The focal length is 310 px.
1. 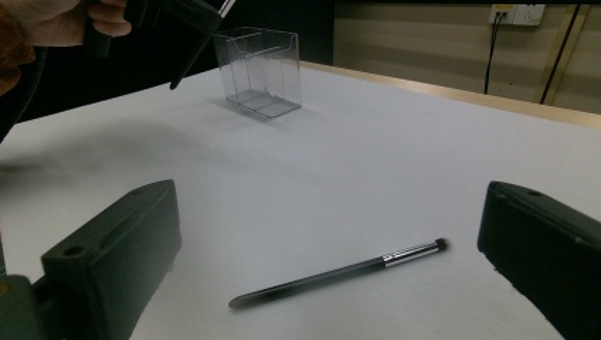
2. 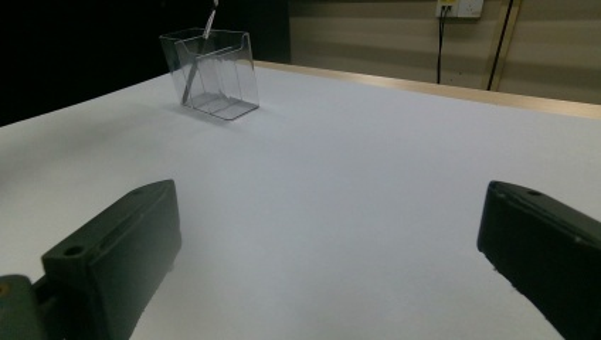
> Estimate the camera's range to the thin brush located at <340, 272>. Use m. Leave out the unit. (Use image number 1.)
0.202
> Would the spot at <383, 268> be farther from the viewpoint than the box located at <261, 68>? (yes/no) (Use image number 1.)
no
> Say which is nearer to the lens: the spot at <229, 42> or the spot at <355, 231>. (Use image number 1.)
spot at <355, 231>
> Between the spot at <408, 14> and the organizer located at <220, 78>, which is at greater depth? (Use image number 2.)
spot at <408, 14>
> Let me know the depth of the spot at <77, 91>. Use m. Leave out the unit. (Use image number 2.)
0.814
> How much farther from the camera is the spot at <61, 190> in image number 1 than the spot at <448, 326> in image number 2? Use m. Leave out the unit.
0.152
